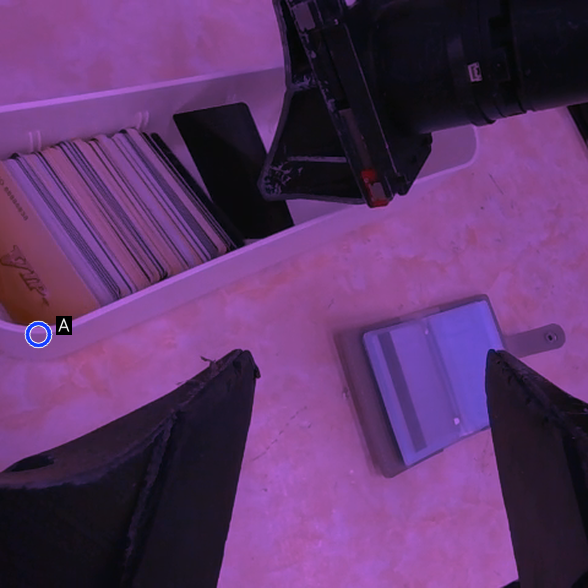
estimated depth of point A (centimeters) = 22
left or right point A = left
